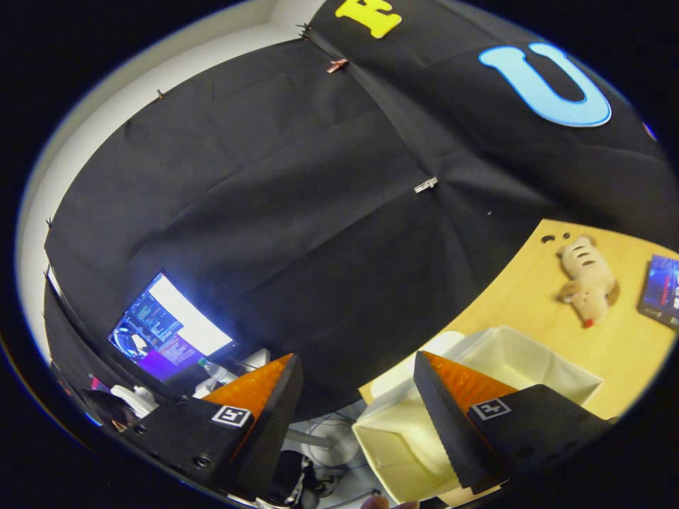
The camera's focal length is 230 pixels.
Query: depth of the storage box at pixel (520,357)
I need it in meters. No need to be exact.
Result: 0.20 meters
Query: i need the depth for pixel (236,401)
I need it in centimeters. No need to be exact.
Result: 8 centimeters
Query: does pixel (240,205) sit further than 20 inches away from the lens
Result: yes
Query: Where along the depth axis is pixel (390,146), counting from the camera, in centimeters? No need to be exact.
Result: 79 centimeters
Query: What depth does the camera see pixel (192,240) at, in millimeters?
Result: 687 millimeters
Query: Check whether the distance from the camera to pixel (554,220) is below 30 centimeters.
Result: no
